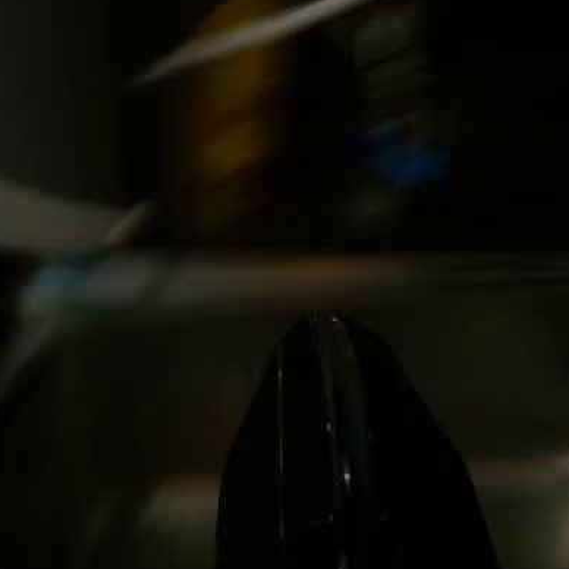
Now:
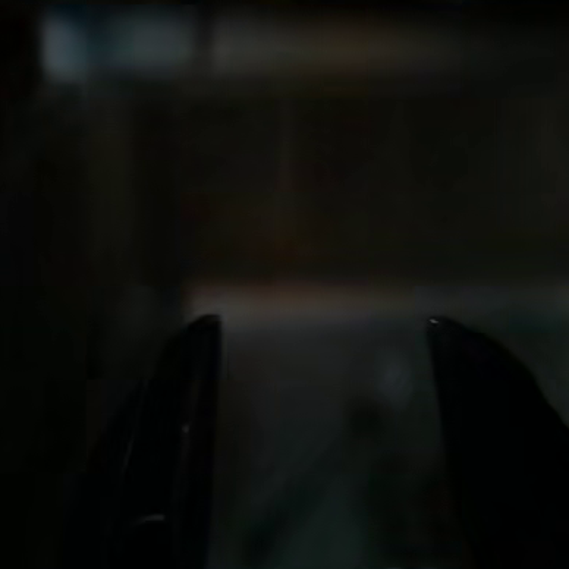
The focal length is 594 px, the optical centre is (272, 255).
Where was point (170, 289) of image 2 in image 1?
[157, 489]
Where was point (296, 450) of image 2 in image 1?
out of view
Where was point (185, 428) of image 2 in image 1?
on the gripper
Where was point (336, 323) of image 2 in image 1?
hidden
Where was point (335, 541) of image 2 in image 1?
out of view
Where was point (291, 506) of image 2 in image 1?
out of view
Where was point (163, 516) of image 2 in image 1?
on the gripper
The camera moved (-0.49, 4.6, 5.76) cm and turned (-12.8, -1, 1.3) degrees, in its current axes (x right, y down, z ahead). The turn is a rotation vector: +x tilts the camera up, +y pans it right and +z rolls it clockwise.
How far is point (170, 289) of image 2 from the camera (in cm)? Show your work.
Same point in image 1: (157, 489)
Lens distortion: small
With the camera's turn undone = (157, 489) rotated by (12.8, 1, -1.3) degrees = (178, 348)
Parallax in y = 348 − 289 = 59 px
Pixels from centre = 348 − 255 = 93 px
Depth = (focal length × move down − pixels from centre × move ahead) ÷ parallax = (594 × 4.6 − 93 × 5.76) ÷ 59 = (2732.4 − 535.68) ÷ 59 = 2196.72 ÷ 59 = 37.2 cm
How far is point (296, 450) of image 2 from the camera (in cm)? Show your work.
Same point in image 1: out of view, so can't triangulate
Depth ≈ 32.5 cm
